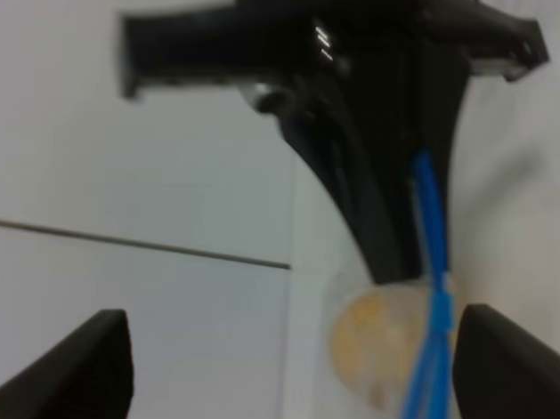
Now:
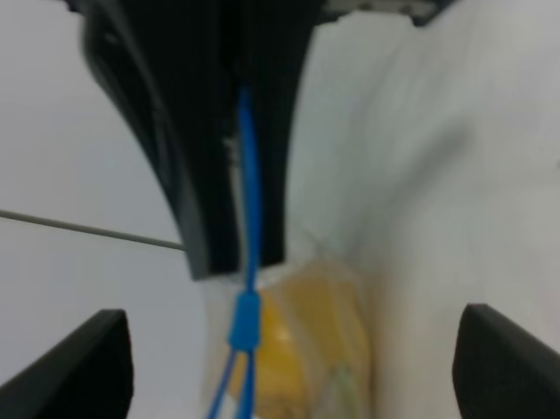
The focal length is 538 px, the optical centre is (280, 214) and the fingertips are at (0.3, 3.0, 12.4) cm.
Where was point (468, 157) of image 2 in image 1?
[538, 179]
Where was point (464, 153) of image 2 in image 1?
[533, 175]
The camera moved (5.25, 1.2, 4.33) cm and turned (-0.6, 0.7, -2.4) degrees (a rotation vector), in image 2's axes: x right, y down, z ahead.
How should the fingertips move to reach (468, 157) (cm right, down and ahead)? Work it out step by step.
In image 1: (538, 179)
Lens distortion: small
With the camera's turn undone = (538, 179) rotated by (0.6, -0.7, 2.4) degrees = (531, 184)
Shift in x = 531 − 468 = 63 px
Pixels from centre = 531 − 280 = 251 px
Depth = (focal length × move right − pixels from centre × move ahead) / shift = (538 × 5.25 − 251 × 4.33) / 63 = (2824.5 − 1086.83) / 63 = 1737.67 / 63 = 27.6 cm
Right of the camera = (x − centre x) × depth / focal length = (468 − 280) × 27.6 / 538 = 9.6 cm
Down from the camera = (y − centre y) × depth / focal length = (157 − 214) × 27.6 / 538 = -2.9 cm
Offset = (right, down, depth) − fingertips = (9.6, -2.9, 27.6) − (0.3, 3.0, 12.4) = (9.3, -5.9, 15.2) cm
Between the fingers? no
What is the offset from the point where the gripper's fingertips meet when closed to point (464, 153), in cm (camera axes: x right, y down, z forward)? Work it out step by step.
In image 1: (533, 175)
Lens distortion: small
With the camera's turn undone = (533, 175) rotated by (0.6, -0.7, 2.4) degrees = (527, 180)
Shift in x = 527 − 464 = 63 px
Pixels from centre = 527 − 280 = 247 px
Depth = (focal length × move right − pixels from centre × move ahead) / shift = (538 × 5.25 − 247 × 4.33) / 63 = (2824.5 − 1069.51) / 63 = 1754.99 / 63 = 27.9 cm
Right of the camera = (x − centre x) × depth / focal length = (464 − 280) × 27.9 / 538 = 9.5 cm
Down from the camera = (y − centre y) × depth / focal length = (153 − 214) × 27.9 / 538 = -3.2 cm
Offset = (right, down, depth) − fingertips = (9.5, -3.2, 27.9) − (0.3, 3.0, 12.4) = (9.2, -6.2, 15.5) cm
Between the fingers? no
